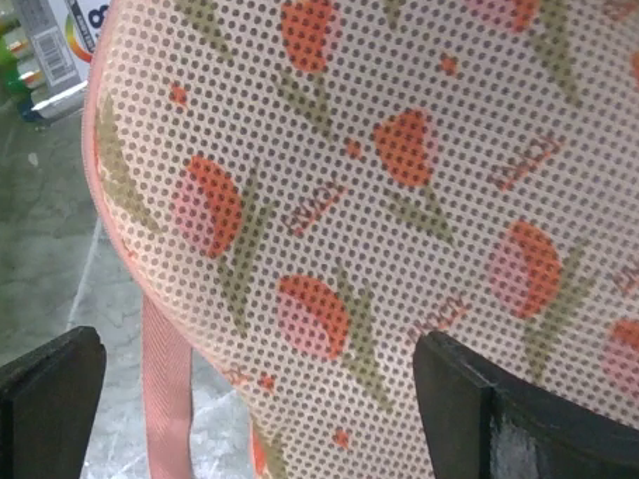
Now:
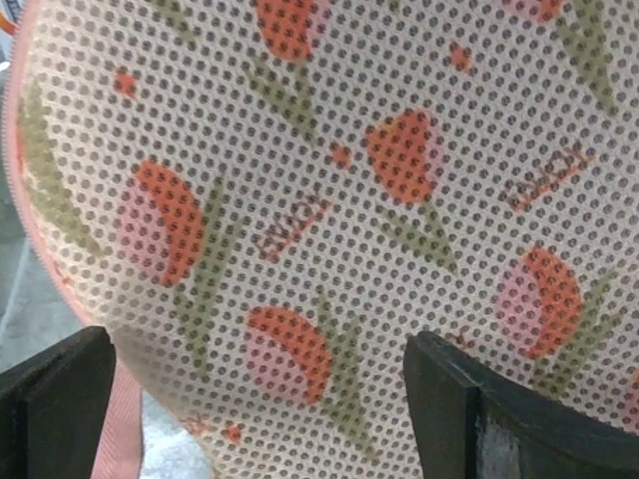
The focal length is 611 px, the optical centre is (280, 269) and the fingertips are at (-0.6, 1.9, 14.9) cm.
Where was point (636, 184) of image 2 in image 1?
[602, 165]
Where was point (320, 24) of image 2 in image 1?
[333, 42]
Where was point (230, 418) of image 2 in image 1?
[264, 369]
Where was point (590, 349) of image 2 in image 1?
[571, 307]
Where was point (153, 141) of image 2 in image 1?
[201, 140]
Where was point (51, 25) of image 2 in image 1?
[121, 51]
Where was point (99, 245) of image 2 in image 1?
[157, 224]
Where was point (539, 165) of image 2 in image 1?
[519, 151]
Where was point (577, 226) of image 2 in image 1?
[554, 202]
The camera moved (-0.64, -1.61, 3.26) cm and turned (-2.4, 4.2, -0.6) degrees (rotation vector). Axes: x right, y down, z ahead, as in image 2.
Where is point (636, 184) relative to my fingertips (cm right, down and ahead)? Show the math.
Match in image 1: (602, 165)
Lens distortion: small
With the camera's turn undone = (602, 165) rotated by (2.4, -4.2, 0.6) degrees = (550, 146)
Shift in x = 550 − 636 = -86 px
Pixels from centre = 550 − 280 = 270 px
Depth = (focal length × move right − pixels from centre × move ahead) ÷ shift = (611 × (-0.64) − 270 × 3.26) ÷ (-86) = (-391.04 − 880.2) ÷ (-86) = -1271.24 ÷ (-86) = 14.8 cm
Right of the camera = (x − centre x) × depth ÷ focal length = (636 − 280) × 14.8 ÷ 611 = 8.6 cm
Down from the camera = (y − centre y) × depth ÷ focal length = (184 − 269) × 14.8 ÷ 611 = -2.1 cm
Offset = (right, down, depth) − fingertips = (8.6, -2.1, 14.8) − (-0.6, 1.9, 14.9) = (9.2, -4.0, -0.1) cm
Between the fingers? no
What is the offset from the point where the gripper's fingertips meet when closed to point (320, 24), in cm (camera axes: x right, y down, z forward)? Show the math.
Match in image 1: (333, 42)
Lens distortion: small
With the camera's turn undone = (333, 42) rotated by (2.4, -4.2, 0.6) degrees = (291, 14)
Shift in x = 291 − 320 = -29 px
Pixels from centre = 291 − 280 = 11 px
Depth = (focal length × move right − pixels from centre × move ahead) ÷ shift = (611 × (-0.64) − 11 × 3.26) ÷ (-29) = (-391.04 − 35.86) ÷ (-29) = -426.9 ÷ (-29) = 14.7 cm
Right of the camera = (x − centre x) × depth ÷ focal length = (320 − 280) × 14.7 ÷ 611 = 1.0 cm
Down from the camera = (y − centre y) × depth ÷ focal length = (24 − 269) × 14.7 ÷ 611 = -5.9 cm
Offset = (right, down, depth) − fingertips = (1.0, -5.9, 14.7) − (-0.6, 1.9, 14.9) = (1.6, -7.8, -0.2) cm
Between the fingers? no
